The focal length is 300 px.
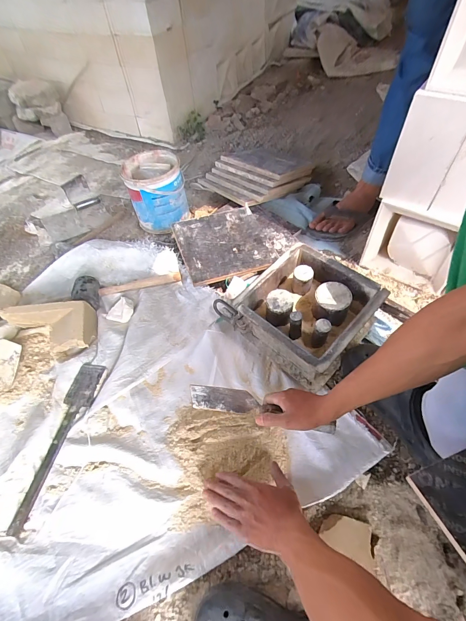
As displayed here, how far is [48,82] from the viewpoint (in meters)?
1.316

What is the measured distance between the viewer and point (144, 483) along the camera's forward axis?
0.557 metres

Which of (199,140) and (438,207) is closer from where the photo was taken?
(438,207)

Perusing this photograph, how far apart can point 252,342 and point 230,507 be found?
1.083ft

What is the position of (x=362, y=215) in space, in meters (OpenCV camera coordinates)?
(0.390, -0.289, 0.907)

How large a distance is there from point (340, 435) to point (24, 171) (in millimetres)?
1451

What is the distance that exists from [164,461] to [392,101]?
0.940 metres

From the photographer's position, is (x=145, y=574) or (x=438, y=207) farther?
(x=438, y=207)

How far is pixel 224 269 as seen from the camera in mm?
782

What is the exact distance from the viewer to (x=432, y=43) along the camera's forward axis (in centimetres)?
62.5

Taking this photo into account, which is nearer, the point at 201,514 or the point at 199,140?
the point at 201,514

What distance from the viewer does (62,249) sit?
2.813 feet

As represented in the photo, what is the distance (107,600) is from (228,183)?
101.9 cm

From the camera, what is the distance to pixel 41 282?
0.842m

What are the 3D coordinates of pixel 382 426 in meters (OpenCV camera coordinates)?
(0.295, 0.229, 0.592)

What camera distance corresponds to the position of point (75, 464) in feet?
1.899

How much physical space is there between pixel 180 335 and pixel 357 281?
42.5 centimetres

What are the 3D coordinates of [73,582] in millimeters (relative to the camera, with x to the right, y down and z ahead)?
(-247, 421, 464)

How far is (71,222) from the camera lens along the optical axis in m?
0.992

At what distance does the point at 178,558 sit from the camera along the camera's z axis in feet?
1.568

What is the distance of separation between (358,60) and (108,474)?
8.399ft

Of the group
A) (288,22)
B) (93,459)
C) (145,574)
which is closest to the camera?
(145,574)

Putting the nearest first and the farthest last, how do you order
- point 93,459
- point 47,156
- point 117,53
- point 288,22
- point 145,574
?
point 145,574
point 93,459
point 117,53
point 47,156
point 288,22
